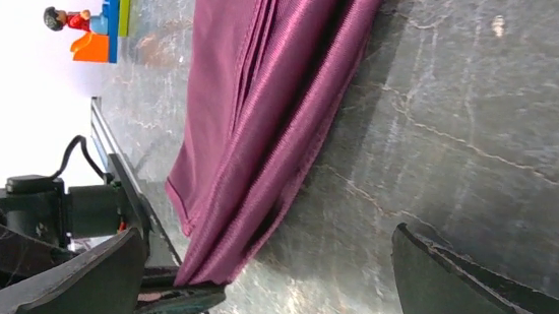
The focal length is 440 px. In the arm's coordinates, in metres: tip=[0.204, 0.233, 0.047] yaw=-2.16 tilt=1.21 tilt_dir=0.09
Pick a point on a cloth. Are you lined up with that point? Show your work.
Cloth: pixel (282, 23)
Where the gripper would land if it went straight down: (362, 227)
Error right in the picture ~ -0.022 m
Error up in the picture ~ 0.080 m
Picture right, in the arm's axes = (cos(yaw), sin(yaw)) = (cos(-2.16), sin(-2.16)) = (-0.556, -0.831)
Picture up, in the arm's axes = (-sin(yaw), cos(yaw)) = (0.831, -0.556)
Move = error right * picture right + error up * picture up = -0.022 * (-0.556, -0.831) + 0.080 * (0.831, -0.556) = (0.079, -0.026) m
Target = tip + move = (0.204, 0.233) + (0.079, -0.026) = (0.283, 0.207) m
Distance to move = sqrt(0.079**2 + (-0.026)**2) = 0.083 m
Lined up (within 0.02 m)? 0.083 >= 0.02, so no
